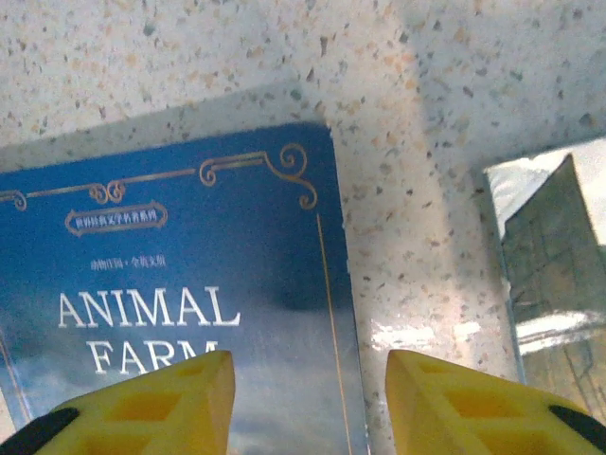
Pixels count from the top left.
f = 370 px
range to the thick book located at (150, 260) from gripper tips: 63 millimeters.
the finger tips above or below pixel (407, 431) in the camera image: Above.
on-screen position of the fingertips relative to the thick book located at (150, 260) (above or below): Below.
